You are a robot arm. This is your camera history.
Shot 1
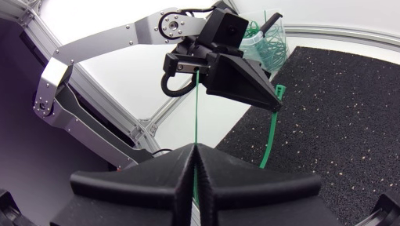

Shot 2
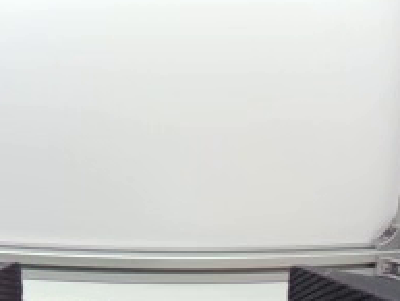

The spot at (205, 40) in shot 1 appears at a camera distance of 22.3 centimeters.
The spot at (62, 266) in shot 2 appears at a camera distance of 60.6 centimeters.
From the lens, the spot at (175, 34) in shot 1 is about 23.7 centimeters away.
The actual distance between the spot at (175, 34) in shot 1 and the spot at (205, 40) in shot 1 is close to 4.8 centimeters.
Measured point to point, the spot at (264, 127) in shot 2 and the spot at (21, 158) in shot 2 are 33.2 centimeters apart.
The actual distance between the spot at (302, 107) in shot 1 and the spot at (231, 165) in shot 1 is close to 41.1 centimeters.
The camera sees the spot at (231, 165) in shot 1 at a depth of 6.5 centimeters.
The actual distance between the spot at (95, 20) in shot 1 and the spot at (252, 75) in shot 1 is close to 65.3 centimeters.
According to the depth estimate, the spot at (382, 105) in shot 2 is 63.9 centimeters from the camera.
